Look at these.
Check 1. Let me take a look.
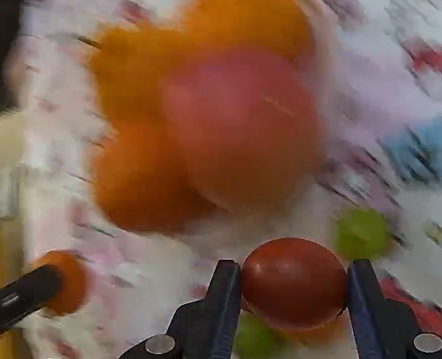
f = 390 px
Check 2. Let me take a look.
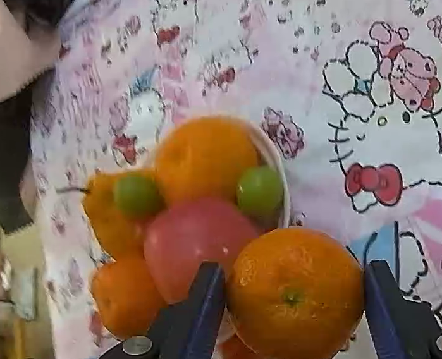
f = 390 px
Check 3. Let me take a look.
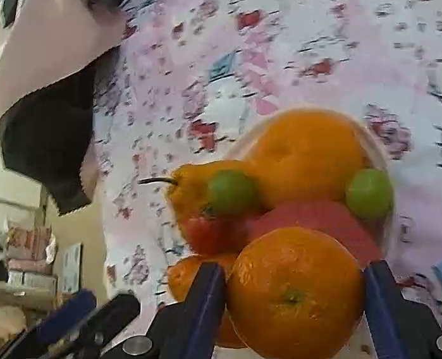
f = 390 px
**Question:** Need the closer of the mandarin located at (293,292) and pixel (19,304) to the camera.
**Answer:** mandarin located at (293,292)

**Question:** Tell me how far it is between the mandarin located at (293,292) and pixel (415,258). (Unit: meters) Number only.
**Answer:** 0.16

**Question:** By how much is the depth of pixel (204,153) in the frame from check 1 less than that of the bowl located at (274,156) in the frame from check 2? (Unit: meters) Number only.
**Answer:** 0.12

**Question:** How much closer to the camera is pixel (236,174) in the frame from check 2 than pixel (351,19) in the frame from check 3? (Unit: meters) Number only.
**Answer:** 0.05

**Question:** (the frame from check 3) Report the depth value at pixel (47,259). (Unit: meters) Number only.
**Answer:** 2.22

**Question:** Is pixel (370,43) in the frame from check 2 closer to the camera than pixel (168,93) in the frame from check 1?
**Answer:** no

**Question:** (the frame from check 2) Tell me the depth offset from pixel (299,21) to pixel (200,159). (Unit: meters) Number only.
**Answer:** -0.05

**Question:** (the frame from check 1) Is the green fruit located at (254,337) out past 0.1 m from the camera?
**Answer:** yes

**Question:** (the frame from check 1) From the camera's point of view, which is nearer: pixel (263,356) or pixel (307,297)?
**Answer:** pixel (307,297)

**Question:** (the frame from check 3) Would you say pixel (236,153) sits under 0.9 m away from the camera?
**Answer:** yes

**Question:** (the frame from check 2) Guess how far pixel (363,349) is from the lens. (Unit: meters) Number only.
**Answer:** 0.21

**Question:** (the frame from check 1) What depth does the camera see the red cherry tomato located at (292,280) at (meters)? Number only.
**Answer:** 0.11

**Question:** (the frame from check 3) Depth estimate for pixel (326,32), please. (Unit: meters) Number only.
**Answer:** 0.35

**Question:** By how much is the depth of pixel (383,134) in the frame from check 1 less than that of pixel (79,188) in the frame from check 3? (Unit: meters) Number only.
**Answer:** 0.49

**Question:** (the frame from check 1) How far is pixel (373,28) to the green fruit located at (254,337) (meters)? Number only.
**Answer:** 0.20

